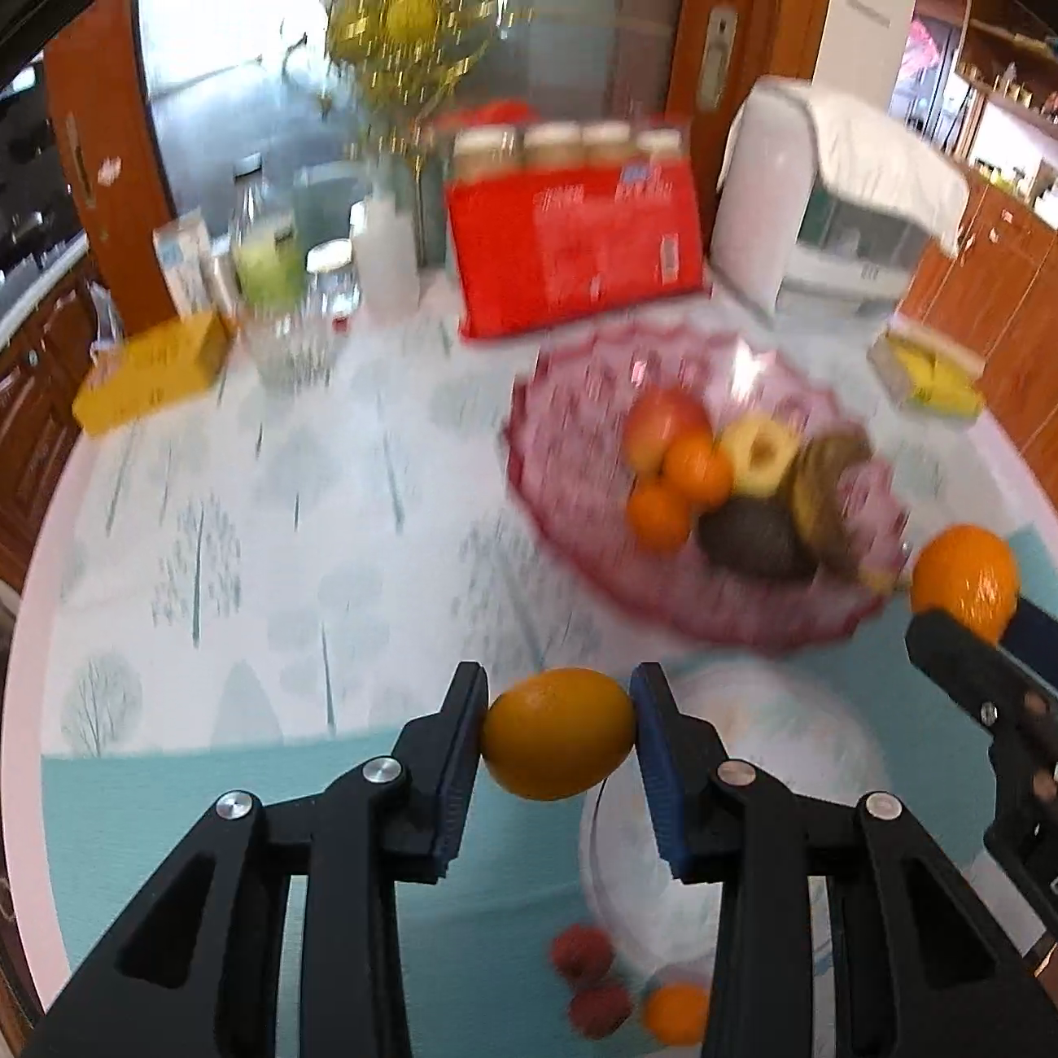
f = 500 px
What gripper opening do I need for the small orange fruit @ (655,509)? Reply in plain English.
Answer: A grasp on the small orange fruit @ (655,509) requires a jaw opening of about 0.039 metres.
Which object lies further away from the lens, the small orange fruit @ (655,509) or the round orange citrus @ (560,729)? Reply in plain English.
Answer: Seen from the camera, of the small orange fruit @ (655,509) and the round orange citrus @ (560,729) the further one is the small orange fruit.
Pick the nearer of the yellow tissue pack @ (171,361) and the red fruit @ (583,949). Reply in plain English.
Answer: Between the yellow tissue pack @ (171,361) and the red fruit @ (583,949), the one that comes first in depth is the red fruit.
